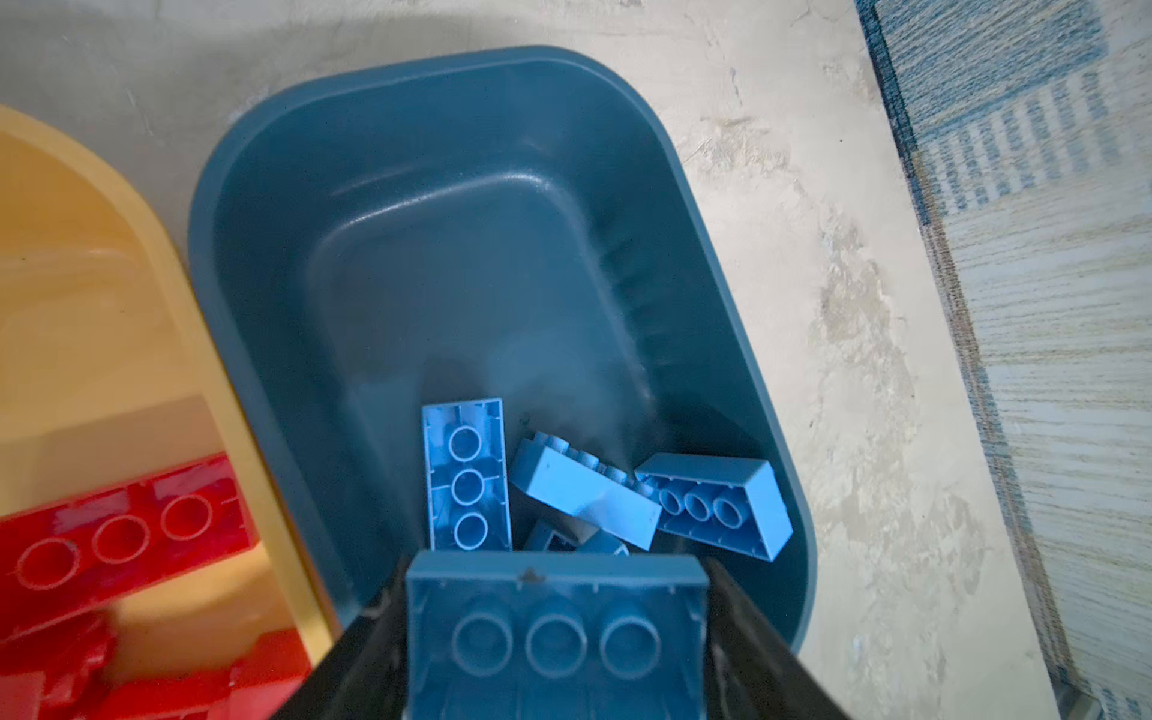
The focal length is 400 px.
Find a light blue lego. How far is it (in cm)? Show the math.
Pixel: (722, 501)
Opposite edges: (711, 544), (717, 457)
Span in the image = sqrt((717 - 711)**2 + (544 - 457)**2) = 87 px
Actual span ~ 3.7 cm
Distance = focal length * actual span / span in the image = 400 * 3.7 / 87 = 17.0 cm
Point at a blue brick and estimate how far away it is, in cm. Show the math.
Pixel: (465, 466)
Opposite edges: (426, 478), (506, 473)
Span in the image = sqrt((506 - 426)**2 + (478 - 473)**2) = 80 px
Actual span ~ 3.1 cm
Distance = focal length * actual span / span in the image = 400 * 3.1 / 80 = 15.5 cm
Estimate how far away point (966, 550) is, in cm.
32.7
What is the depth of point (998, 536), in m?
0.35
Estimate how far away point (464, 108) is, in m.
0.15
